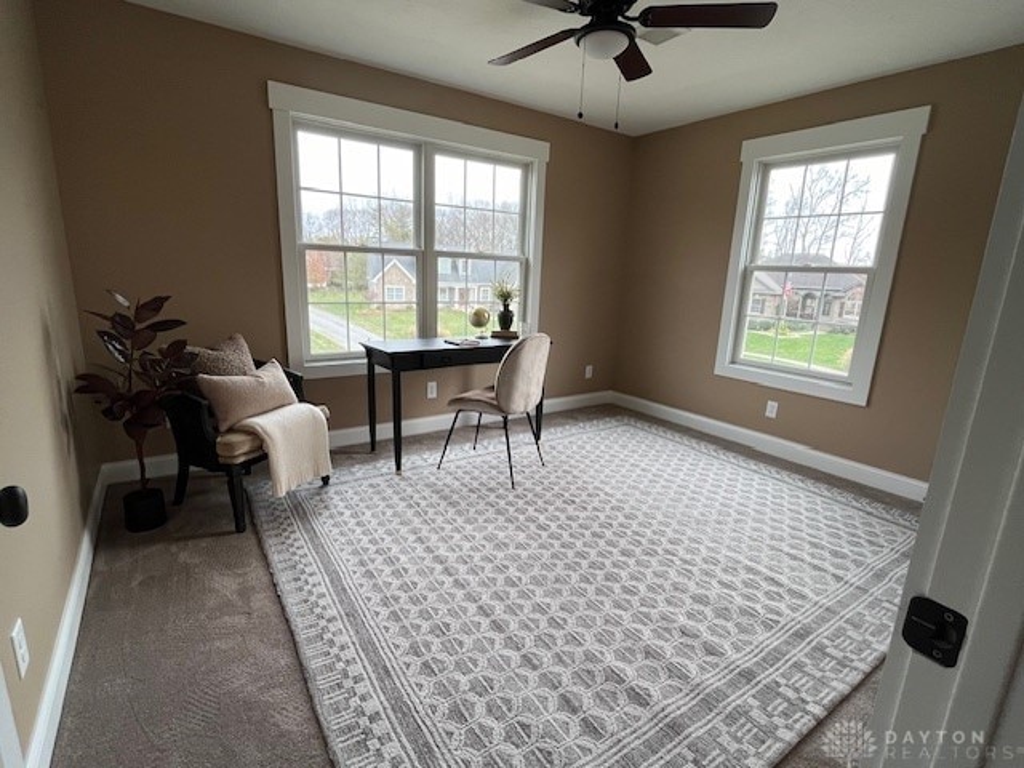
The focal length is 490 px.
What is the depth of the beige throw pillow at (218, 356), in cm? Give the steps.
Edges: (187, 350), (250, 351)
Physical span ≈ 33.4 cm
Span in the image = √((250 − 187)² + (351 − 350)²) = 63 px
Distance from the camera = focal length × physical span ÷ span in the image = 490 × 33.4 ÷ 63 = 259.8 cm
